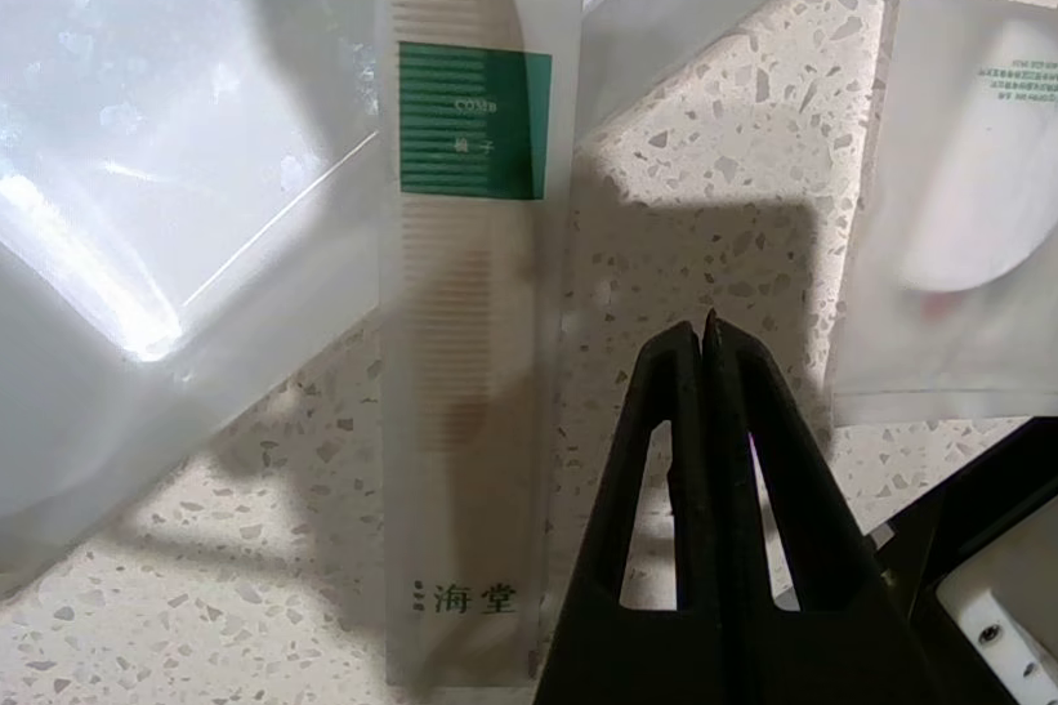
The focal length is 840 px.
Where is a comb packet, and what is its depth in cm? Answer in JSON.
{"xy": [471, 304], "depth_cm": 17.7}
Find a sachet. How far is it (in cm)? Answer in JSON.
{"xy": [998, 204], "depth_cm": 18.0}
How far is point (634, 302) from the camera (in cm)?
18.6
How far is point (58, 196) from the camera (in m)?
0.271
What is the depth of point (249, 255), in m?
0.288
